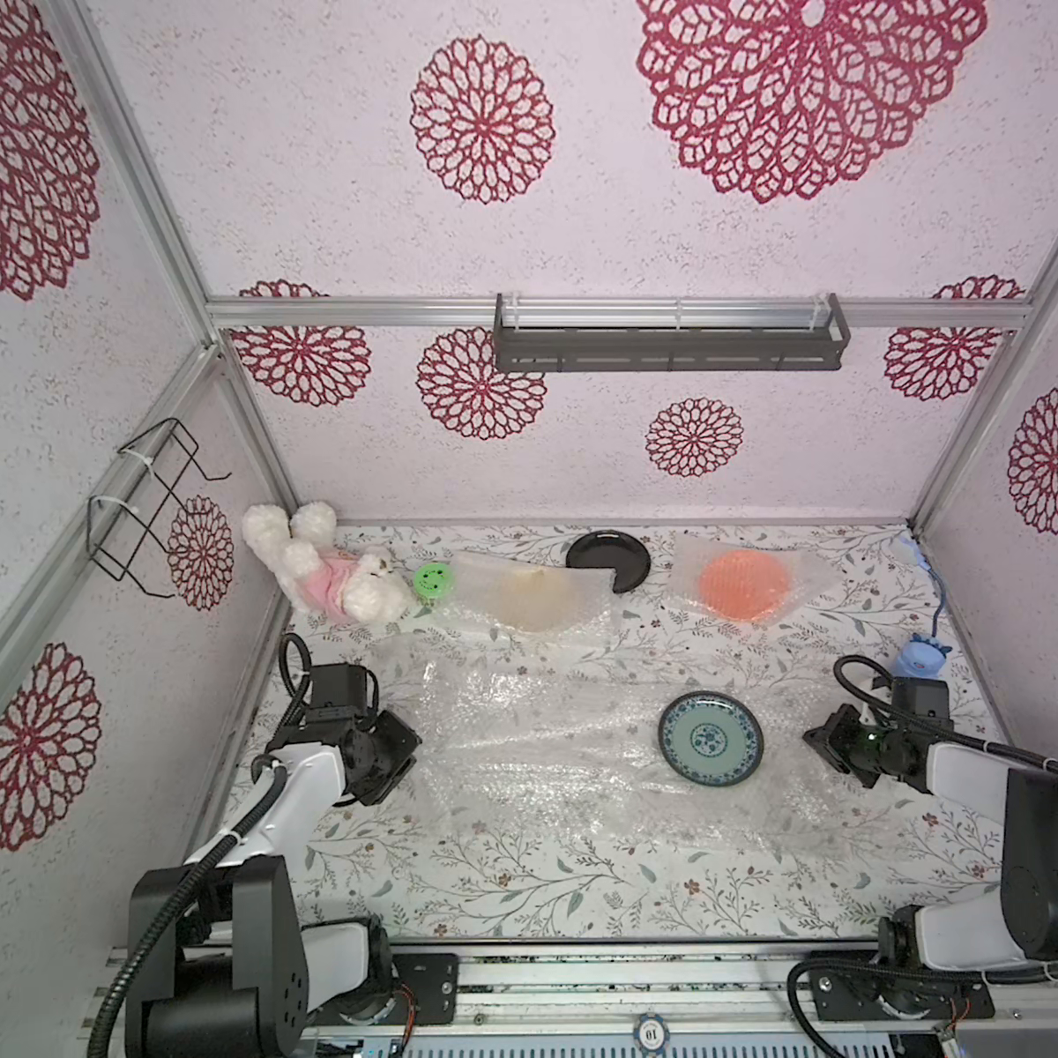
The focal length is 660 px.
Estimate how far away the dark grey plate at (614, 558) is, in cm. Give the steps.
Edge pixels: (578, 540), (649, 576)
Actual size ≈ 14.1 cm
Apparent size = sqrt((649 - 578)^2 + (576 - 540)^2) = 80 px
Distance from the camera = focal length * actual size / apparent size = 660 * 14.1 / 80 = 116.3 cm
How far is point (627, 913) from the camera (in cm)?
81.1
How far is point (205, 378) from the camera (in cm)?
90.9
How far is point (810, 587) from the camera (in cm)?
107.7
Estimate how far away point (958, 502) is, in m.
1.19
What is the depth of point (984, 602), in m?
1.11
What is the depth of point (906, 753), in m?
0.71
